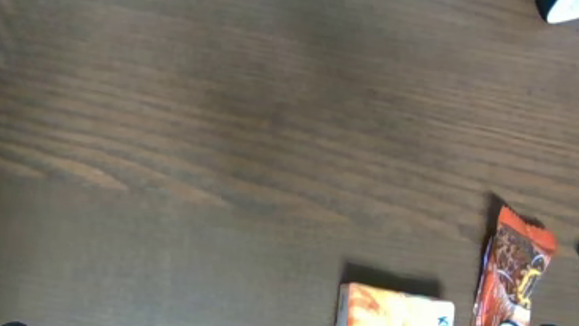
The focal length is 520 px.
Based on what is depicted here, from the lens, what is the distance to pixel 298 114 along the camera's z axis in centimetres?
39.3

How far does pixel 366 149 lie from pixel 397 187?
37 millimetres

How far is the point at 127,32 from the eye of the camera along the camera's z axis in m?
0.394

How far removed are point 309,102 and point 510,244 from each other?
0.578ft

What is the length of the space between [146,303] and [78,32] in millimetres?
210

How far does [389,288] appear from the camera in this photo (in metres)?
0.366

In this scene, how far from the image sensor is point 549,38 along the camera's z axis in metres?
0.436

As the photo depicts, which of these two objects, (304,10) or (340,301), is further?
(304,10)

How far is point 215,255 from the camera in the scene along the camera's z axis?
14.12 inches

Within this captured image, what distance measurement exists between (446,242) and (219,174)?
0.174 m

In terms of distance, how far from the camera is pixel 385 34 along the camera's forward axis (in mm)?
419

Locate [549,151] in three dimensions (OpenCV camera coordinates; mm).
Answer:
(205, -9, 409)

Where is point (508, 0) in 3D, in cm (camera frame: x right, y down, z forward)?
(18.5, -13.7, 44.1)

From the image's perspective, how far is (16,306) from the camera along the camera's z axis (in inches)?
13.18

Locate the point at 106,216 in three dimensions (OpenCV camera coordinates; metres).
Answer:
(-0.129, 0.037, 0.357)

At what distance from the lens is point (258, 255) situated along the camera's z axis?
1.188 feet

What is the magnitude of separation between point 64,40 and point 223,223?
186 millimetres

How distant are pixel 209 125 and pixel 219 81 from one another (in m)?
0.036

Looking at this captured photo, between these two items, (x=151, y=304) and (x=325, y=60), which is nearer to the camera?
(x=151, y=304)

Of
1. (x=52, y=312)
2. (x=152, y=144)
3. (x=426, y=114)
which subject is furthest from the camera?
(x=426, y=114)

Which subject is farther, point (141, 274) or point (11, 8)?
point (11, 8)

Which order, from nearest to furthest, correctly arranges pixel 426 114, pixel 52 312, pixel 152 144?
1. pixel 52 312
2. pixel 152 144
3. pixel 426 114

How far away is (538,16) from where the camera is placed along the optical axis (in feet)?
1.444
